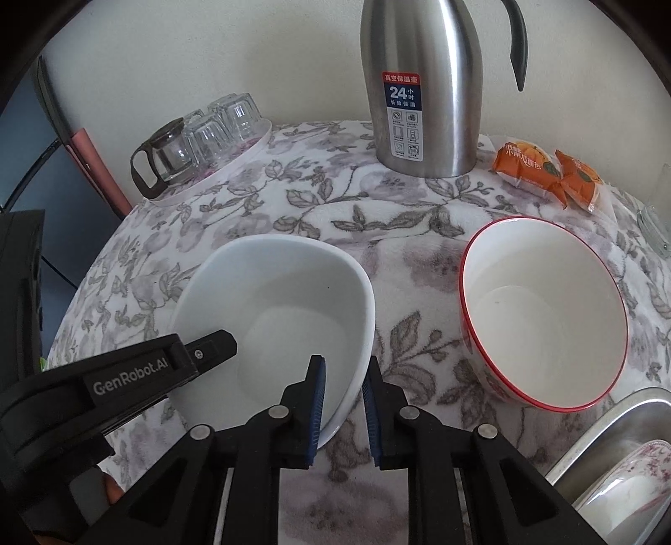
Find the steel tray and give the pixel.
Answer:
(607, 444)

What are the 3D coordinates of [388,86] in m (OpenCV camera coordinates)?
(0.045, -0.192, 0.176)

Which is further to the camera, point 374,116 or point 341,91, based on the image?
point 341,91

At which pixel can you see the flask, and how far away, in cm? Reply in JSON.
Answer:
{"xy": [424, 84], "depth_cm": 15.9}

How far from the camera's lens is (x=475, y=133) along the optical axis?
21.2cm

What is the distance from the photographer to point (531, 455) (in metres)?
0.104

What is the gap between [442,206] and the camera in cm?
21.3

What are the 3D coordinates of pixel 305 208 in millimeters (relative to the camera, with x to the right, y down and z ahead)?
(-36, -89, 249)

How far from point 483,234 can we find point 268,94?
0.485 m

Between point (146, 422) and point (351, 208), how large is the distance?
0.904 ft

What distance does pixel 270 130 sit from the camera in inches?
14.78

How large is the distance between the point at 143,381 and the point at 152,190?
44.5cm

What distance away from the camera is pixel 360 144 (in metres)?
0.308

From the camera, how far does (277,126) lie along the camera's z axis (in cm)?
41.2

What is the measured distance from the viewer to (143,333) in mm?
209

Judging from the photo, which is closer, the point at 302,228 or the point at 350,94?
the point at 302,228

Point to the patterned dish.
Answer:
[629,481]

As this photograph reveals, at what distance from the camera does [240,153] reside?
0.350 metres

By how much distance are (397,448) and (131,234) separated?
490 millimetres

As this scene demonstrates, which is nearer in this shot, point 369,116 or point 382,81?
point 382,81
